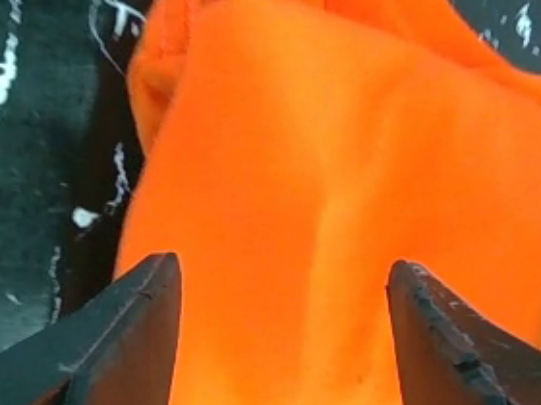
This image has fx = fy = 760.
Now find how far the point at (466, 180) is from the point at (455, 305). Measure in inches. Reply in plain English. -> The real-world distance between the point at (455, 305) and the point at (466, 180) is approximately 3.9 inches.
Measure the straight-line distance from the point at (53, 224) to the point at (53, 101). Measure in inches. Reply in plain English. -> The Euclidean distance from the point at (53, 224) to the point at (53, 101) measures 1.4 inches.
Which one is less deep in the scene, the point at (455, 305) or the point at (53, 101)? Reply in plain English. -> The point at (455, 305) and the point at (53, 101) differ in depth, and the closer of them is the point at (455, 305).
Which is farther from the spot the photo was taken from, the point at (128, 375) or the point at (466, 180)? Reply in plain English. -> Checking the point at (128, 375) against the point at (466, 180), the farther from the camera turns out to be the point at (466, 180).
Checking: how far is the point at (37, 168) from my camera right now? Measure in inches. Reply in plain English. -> The point at (37, 168) has a depth from the camera of 8.3 inches.
